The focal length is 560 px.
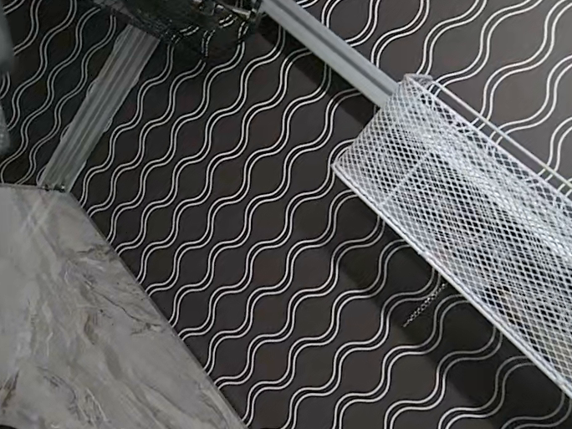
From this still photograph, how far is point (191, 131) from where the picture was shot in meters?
0.812

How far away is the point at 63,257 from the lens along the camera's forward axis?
2.289 ft

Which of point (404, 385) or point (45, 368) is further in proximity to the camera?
point (404, 385)

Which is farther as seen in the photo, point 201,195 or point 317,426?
point 201,195

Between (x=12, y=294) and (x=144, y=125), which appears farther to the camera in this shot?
(x=144, y=125)

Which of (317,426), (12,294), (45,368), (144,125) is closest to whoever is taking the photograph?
(45,368)

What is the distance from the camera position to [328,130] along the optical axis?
74.1 cm

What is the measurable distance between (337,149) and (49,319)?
401 mm

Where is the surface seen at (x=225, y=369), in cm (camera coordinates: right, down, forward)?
(-9.0, 20.2, 77.2)

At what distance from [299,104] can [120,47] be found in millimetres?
292

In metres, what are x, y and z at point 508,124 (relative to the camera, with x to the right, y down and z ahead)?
(0.228, -0.089, 0.669)

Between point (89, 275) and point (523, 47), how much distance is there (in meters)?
0.562

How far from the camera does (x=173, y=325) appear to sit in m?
0.810

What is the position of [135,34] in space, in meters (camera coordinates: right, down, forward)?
(-0.230, -0.249, 0.818)

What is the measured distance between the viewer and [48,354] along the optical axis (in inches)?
21.40

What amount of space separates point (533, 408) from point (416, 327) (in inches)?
5.34

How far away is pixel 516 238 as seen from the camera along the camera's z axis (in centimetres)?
52.0

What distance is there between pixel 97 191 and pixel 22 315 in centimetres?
34.1

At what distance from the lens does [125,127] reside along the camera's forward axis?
85.4cm

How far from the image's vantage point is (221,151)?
0.794 m

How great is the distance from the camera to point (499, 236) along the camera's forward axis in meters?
0.522

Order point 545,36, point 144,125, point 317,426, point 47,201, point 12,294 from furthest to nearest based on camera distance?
point 144,125 → point 47,201 → point 317,426 → point 545,36 → point 12,294

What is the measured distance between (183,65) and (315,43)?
21.2 centimetres
